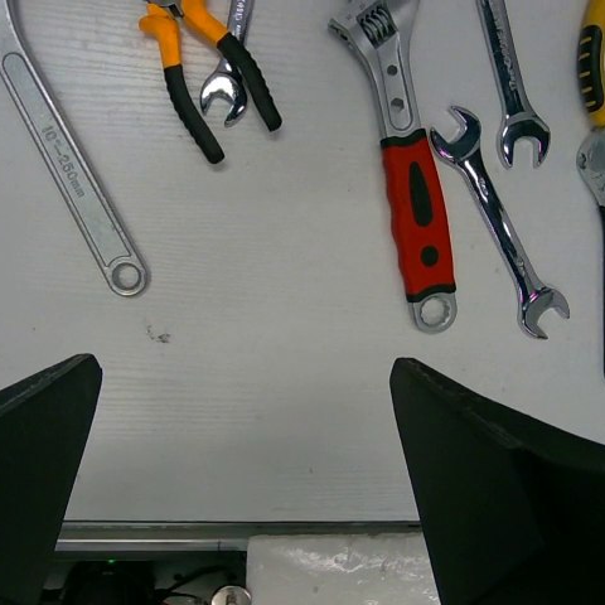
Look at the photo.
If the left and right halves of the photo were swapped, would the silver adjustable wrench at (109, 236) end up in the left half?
No.

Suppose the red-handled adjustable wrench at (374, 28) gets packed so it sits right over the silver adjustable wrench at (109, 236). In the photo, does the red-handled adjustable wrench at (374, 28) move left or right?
Left.

